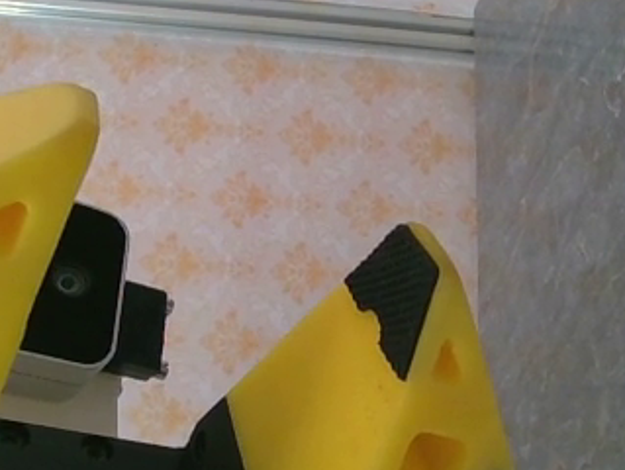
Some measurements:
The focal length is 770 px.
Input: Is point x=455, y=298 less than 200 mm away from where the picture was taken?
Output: yes
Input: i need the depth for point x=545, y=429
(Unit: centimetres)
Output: 49.6
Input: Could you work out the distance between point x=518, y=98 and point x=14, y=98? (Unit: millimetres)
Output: 558
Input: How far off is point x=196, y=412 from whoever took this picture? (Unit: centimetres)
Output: 70.3
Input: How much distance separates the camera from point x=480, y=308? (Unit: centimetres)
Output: 66.4
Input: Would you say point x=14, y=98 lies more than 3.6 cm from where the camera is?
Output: yes
